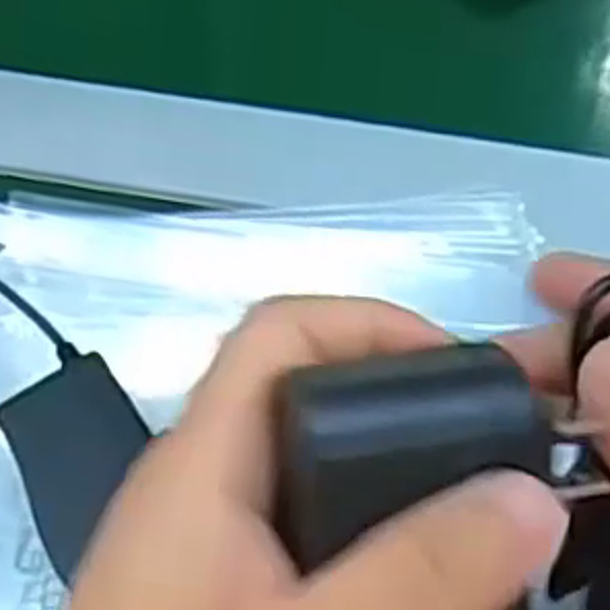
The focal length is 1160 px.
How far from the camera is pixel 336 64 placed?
2.841 feet

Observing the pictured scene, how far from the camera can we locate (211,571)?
192 mm

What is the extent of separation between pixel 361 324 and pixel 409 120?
684 mm

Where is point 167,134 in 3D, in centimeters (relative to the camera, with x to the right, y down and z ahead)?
(-5.6, -7.0, 48.3)

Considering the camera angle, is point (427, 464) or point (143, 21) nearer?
point (427, 464)

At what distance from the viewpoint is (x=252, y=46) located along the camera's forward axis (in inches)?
34.14

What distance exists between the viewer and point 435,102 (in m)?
0.88

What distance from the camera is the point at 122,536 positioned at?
201mm

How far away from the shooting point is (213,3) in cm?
86.3

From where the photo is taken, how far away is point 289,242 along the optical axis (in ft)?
1.36

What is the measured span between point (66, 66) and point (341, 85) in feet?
0.66

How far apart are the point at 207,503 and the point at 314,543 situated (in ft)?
0.06

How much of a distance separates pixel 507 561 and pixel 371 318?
0.178ft

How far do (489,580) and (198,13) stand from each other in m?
0.73

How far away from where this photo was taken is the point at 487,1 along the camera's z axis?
1.746 feet

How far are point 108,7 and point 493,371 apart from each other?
67.1 cm

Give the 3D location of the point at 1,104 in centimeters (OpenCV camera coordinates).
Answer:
(-12.4, -8.3, 48.4)

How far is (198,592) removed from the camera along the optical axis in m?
0.19

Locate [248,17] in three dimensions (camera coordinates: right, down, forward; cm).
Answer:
(-4.2, -21.4, 86.0)
